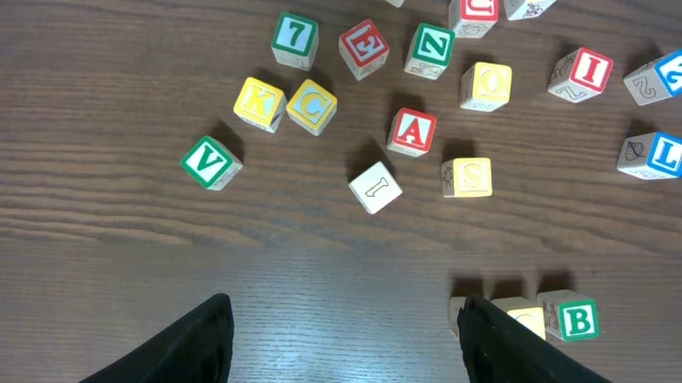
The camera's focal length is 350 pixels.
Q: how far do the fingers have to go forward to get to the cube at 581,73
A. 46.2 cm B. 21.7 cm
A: B
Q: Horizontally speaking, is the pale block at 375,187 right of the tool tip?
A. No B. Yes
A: B
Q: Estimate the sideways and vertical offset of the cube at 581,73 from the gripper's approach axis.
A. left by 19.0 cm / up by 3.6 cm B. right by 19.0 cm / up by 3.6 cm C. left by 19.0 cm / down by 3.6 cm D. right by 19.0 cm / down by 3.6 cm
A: B
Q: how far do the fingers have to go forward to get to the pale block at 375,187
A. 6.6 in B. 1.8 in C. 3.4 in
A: A
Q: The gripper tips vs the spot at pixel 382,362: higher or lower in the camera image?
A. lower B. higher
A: B
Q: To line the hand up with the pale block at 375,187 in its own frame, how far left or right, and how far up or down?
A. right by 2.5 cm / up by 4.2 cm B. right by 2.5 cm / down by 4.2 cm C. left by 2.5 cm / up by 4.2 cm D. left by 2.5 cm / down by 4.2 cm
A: B
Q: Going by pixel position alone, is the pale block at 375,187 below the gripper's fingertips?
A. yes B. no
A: B
